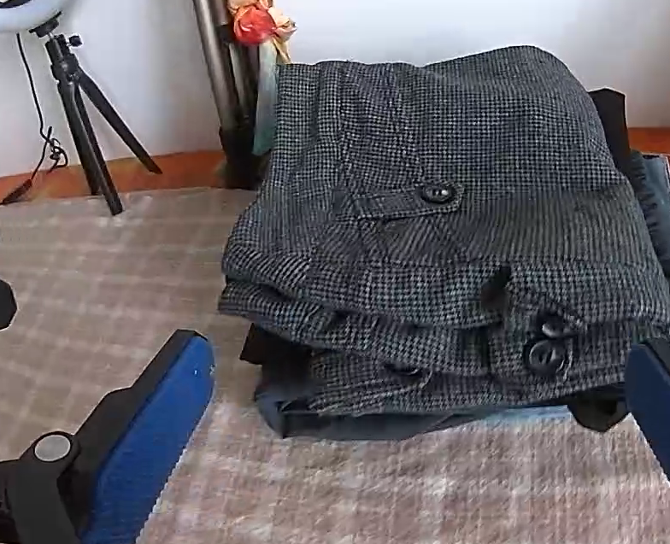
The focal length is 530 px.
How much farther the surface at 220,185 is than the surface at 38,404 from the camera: 16.2 cm.
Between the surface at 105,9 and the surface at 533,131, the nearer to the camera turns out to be the surface at 533,131.
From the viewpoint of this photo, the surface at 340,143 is 32.4 cm away.
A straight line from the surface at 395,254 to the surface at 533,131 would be 12.2 cm long.
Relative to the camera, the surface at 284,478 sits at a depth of 30.1 cm.
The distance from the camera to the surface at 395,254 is 24.3 cm.
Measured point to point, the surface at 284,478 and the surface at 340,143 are 21.0 cm apart.
